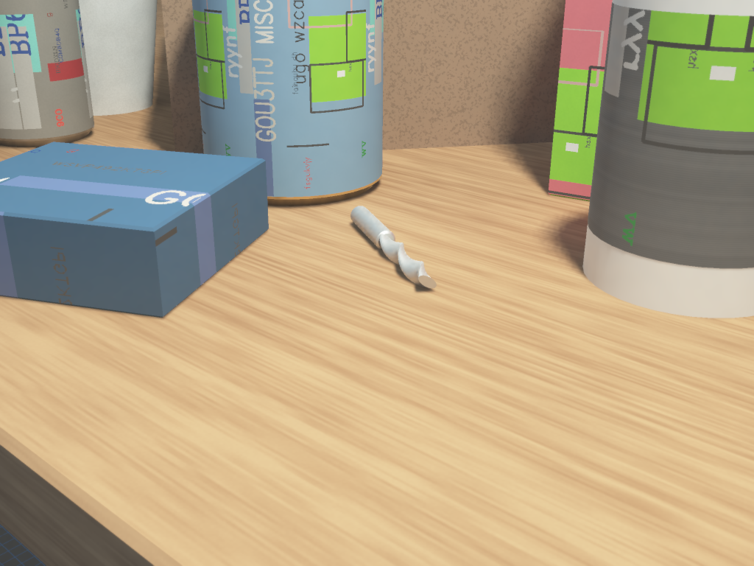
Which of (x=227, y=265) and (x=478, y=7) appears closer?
(x=227, y=265)

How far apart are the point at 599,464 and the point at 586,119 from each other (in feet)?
0.605

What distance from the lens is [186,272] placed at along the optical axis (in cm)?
24.0

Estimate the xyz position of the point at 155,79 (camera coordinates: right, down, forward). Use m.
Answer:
(-0.156, -0.143, 0.586)

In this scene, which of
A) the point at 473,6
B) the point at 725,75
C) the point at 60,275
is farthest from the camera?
the point at 473,6

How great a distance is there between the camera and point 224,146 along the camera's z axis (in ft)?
1.046

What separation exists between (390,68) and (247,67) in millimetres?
108

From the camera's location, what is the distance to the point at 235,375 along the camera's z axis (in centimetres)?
20.1

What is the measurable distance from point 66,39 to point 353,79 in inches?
6.63

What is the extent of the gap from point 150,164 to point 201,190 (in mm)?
37

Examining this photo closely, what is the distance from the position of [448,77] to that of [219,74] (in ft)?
0.430

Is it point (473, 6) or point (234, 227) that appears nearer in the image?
point (234, 227)

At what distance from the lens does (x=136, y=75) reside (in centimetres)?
47.7

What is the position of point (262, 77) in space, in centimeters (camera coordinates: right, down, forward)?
(-4.1, -7.4, 30.1)

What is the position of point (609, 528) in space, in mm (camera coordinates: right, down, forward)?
(42, 45, 151)

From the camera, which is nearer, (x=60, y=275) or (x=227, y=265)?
(x=60, y=275)

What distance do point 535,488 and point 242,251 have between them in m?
0.148

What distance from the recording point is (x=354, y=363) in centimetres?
20.7

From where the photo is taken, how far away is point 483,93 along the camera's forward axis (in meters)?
0.406

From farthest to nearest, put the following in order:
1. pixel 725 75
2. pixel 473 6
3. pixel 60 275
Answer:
pixel 473 6 > pixel 60 275 > pixel 725 75

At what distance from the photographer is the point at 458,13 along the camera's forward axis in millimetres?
388

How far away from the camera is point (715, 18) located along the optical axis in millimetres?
204

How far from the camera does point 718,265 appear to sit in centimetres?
22.7
